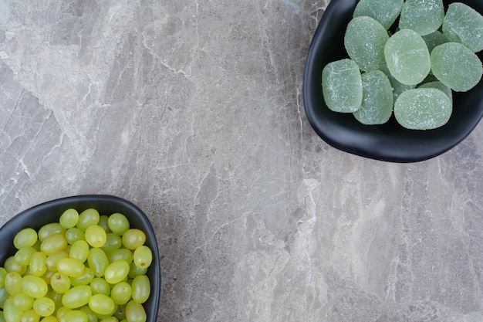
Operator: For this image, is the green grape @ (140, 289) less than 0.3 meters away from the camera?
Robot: No.
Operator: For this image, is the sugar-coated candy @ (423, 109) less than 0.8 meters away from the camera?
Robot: Yes.
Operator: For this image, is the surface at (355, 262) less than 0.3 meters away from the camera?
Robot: No.
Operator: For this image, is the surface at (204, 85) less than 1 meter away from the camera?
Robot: Yes.
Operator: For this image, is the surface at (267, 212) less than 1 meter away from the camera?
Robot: Yes.
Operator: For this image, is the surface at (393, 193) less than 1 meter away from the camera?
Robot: Yes.
